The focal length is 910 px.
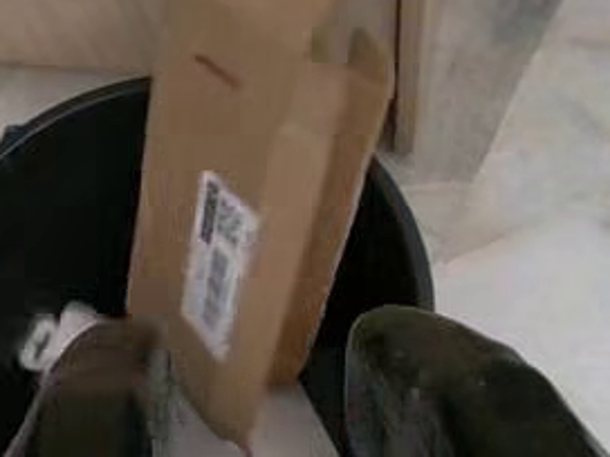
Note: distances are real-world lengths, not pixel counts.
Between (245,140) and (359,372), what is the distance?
0.363m

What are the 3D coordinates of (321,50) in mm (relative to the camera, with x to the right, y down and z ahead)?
(6, -82, 435)

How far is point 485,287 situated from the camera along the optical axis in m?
0.756

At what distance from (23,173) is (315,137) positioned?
21.1 centimetres

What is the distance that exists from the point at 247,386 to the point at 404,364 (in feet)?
1.390

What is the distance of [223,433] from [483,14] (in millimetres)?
475

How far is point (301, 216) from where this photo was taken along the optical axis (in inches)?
17.19

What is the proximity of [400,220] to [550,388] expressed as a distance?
0.422 metres

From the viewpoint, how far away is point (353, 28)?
0.464 metres

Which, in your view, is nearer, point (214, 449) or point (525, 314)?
point (214, 449)

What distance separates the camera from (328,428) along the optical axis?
55.1 cm

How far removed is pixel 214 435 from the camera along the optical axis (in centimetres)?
54.6

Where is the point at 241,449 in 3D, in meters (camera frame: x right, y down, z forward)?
(-0.038, 0.130, 0.532)

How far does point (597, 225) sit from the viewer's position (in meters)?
0.767

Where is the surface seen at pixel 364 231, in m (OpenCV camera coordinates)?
(0.031, 0.002, 0.524)

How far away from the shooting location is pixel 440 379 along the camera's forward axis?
0.077m

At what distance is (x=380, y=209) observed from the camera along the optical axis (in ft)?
1.660

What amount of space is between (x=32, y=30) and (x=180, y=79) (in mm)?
327

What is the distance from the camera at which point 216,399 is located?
522mm
